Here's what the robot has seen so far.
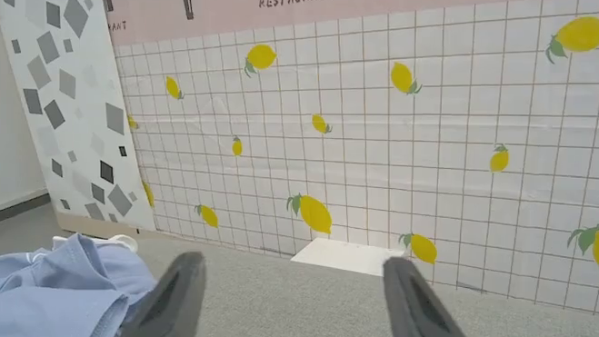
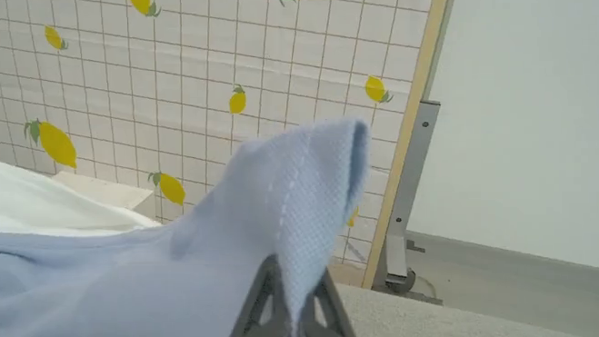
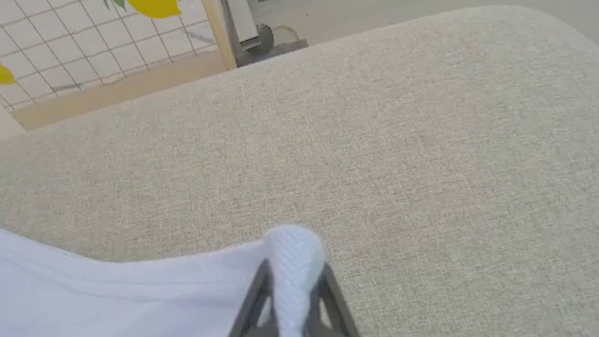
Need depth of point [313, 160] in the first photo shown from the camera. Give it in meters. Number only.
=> 1.011
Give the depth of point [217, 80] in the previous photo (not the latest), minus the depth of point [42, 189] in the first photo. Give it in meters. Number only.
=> -1.201
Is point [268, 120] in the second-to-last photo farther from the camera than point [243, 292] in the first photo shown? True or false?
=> True
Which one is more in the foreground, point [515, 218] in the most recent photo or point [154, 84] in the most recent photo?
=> point [515, 218] in the most recent photo
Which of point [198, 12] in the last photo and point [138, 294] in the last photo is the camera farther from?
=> point [198, 12] in the last photo
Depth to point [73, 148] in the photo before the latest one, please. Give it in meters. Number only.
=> 0.908
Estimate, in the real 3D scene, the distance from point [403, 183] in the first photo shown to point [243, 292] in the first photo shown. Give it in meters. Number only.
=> 0.572
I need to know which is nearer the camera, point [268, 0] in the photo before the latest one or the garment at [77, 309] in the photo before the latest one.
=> garment at [77, 309] in the photo before the latest one
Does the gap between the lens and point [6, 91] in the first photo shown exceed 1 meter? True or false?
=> True
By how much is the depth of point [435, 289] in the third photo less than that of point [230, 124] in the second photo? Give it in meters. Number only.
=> 0.583
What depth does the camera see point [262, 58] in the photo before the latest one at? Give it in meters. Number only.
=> 0.770
